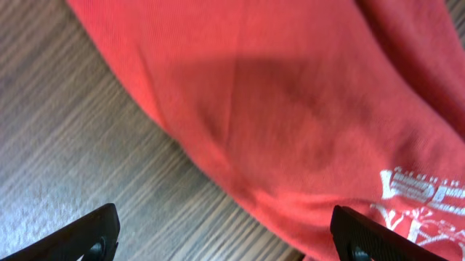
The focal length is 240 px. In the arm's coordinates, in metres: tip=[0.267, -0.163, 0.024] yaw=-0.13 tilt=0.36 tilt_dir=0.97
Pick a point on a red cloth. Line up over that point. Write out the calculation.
Red cloth: pixel (302, 90)
Spot straight below the gripper: (219, 185)
Offset right in the picture ≈ 0.046 m
Offset up in the picture ≈ 0.052 m
Picture right, in the arm's axes = (cos(yaw), sin(yaw)) = (cos(-0.13), sin(-0.13)) = (0.992, -0.130)
Picture up, in the arm's axes = (-sin(yaw), cos(yaw)) = (0.130, 0.992)
Move = offset right × picture right + offset up × picture up = 0.046 × (0.992, -0.130) + 0.052 × (0.130, 0.992) = (0.052, 0.046) m
Target = tip + move = (0.267, -0.163) + (0.052, 0.046) = (0.319, -0.117) m
Distance to move = √(0.052² + 0.046²) = 0.069 m
Lined up to begin with (within 0.02 m)? 0.069 ≥ 0.02, so no
